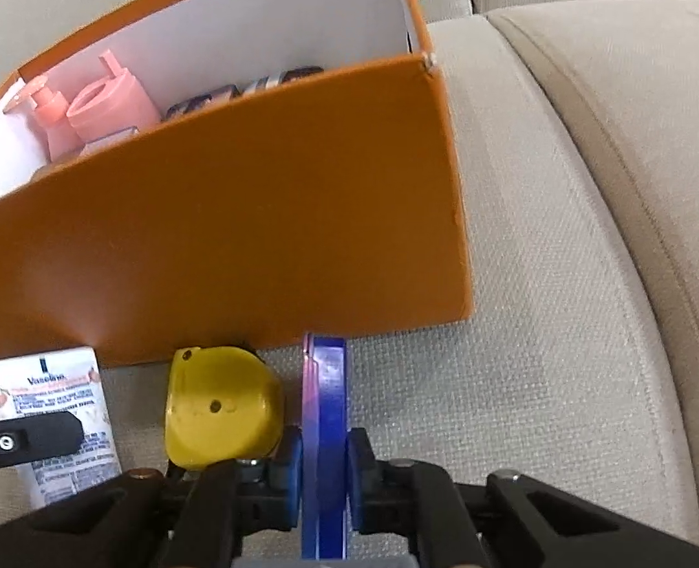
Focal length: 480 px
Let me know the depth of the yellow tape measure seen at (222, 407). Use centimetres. ~17.2cm
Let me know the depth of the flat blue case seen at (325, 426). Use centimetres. ~12.2cm
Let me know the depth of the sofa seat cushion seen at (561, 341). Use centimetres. ~19.3cm
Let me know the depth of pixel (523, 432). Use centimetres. ~17.4cm
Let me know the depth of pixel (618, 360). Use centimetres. ~18.2cm
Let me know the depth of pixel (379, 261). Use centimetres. ~16.7cm
